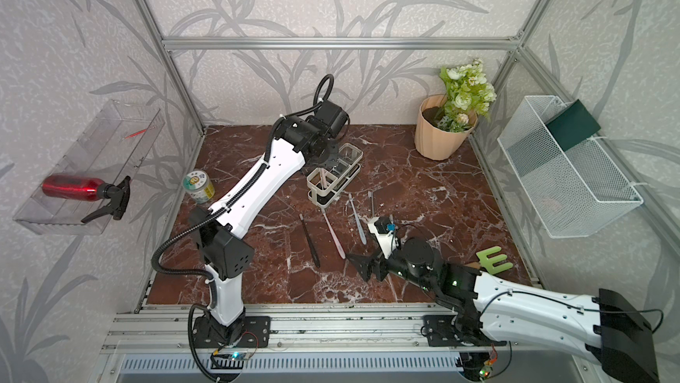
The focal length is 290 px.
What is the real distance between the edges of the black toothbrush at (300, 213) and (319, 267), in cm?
18.0
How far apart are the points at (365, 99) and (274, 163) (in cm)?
75.5
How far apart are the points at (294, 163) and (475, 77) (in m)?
0.72
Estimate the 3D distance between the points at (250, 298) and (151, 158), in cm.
55.3
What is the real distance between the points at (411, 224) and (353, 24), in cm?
68.6
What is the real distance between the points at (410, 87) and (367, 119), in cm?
22.3
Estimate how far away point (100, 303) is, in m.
0.73
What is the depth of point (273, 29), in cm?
94.7
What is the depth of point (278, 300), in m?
0.80
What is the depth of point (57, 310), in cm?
61.3
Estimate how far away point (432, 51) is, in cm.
101.5
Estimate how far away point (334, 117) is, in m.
0.59
